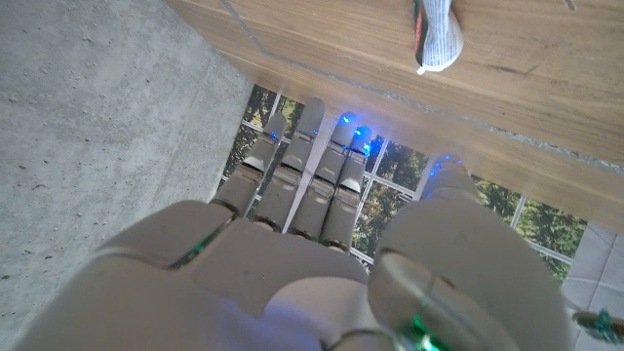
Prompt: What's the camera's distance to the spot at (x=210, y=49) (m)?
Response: 0.586

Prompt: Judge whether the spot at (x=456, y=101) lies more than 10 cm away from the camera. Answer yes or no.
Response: Yes.

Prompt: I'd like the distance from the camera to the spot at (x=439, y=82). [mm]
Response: 271

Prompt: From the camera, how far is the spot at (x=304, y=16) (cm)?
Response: 27.8

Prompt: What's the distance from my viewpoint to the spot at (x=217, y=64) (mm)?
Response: 623

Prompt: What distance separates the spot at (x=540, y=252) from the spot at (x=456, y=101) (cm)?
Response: 43.8

